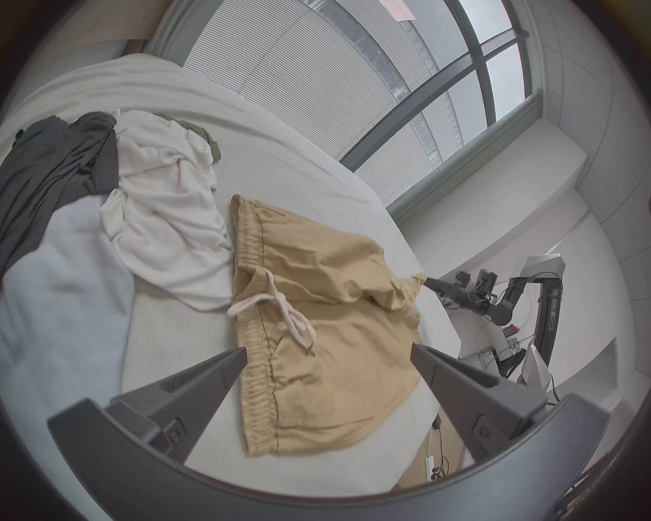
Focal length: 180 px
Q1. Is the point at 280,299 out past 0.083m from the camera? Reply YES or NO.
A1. YES

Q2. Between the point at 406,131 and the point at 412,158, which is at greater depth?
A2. the point at 412,158

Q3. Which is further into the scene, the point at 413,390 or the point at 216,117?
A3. the point at 216,117

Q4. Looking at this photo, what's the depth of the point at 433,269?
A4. about 1.788m

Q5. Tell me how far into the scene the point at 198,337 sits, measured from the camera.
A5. about 0.130m

